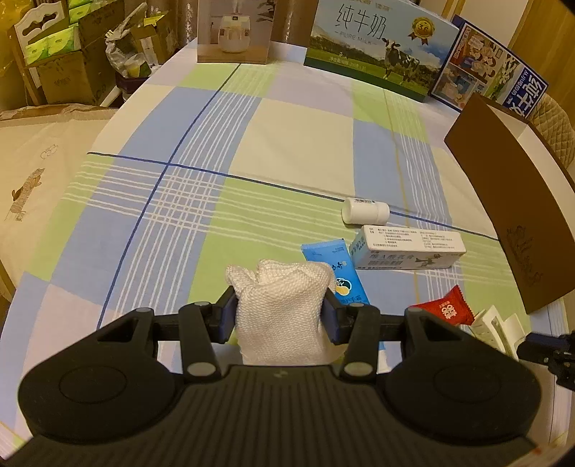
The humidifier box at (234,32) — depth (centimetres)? 36.9 cm
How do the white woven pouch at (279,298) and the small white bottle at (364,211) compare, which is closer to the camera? The white woven pouch
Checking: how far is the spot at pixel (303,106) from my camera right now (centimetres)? 37.4 cm
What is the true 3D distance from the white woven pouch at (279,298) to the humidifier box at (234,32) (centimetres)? 45.1 cm
